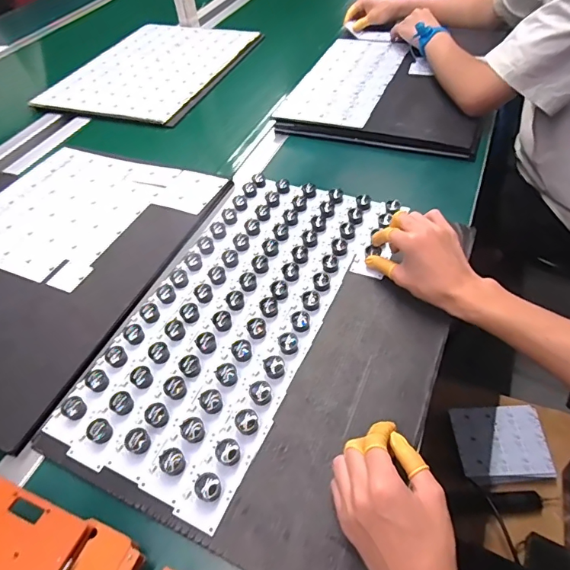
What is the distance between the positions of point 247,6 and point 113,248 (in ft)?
6.519

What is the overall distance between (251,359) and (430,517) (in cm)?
23.7

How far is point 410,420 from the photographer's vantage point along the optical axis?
0.442m

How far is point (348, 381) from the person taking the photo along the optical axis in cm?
47.9

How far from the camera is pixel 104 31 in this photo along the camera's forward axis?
210.5cm

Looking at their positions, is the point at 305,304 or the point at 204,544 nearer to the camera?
the point at 204,544

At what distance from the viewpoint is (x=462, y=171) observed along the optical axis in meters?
0.715

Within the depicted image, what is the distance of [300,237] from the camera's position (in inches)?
24.33

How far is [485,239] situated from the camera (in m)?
1.002

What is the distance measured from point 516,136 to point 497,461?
671 millimetres

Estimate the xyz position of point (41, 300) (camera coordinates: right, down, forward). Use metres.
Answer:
(-0.319, 0.020, 0.582)

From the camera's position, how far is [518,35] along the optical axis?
67.7cm

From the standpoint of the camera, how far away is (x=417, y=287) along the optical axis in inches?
20.20

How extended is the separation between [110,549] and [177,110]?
2.630 ft

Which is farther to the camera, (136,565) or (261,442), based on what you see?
(261,442)

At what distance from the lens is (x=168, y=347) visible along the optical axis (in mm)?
520

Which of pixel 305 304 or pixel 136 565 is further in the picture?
pixel 305 304

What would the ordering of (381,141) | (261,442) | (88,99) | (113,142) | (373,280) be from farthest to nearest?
(113,142)
(88,99)
(381,141)
(373,280)
(261,442)

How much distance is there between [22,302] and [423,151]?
640 millimetres

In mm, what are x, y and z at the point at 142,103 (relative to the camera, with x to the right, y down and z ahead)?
(-301, -383, 929)

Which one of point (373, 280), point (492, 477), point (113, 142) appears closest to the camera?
point (373, 280)

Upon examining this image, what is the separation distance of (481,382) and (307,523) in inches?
30.28

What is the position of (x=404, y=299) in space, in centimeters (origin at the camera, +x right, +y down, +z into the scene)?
(14.7, 1.7, 54.3)
